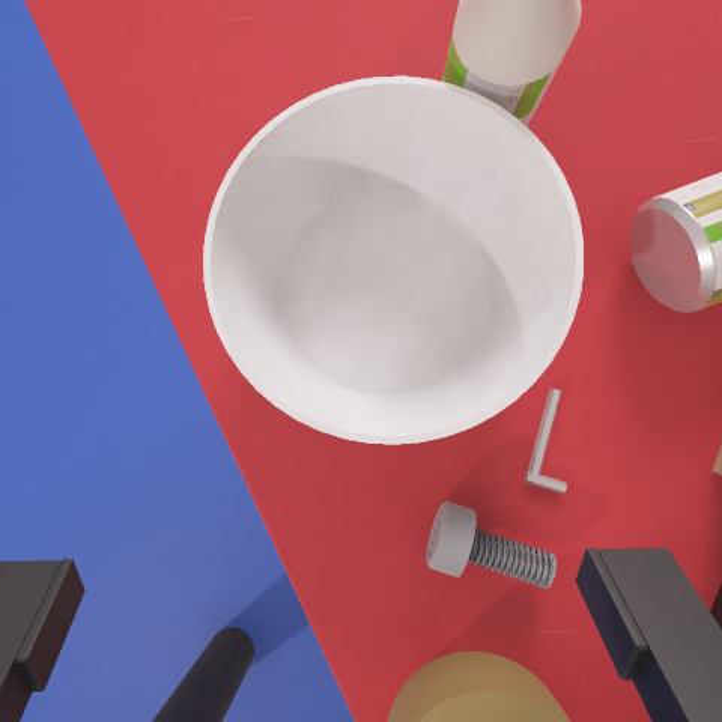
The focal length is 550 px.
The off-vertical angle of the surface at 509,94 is 0°.
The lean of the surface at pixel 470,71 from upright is 0°.
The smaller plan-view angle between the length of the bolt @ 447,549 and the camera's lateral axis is 17°.
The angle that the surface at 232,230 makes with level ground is 75°.
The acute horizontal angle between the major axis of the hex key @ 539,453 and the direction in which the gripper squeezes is 72°.
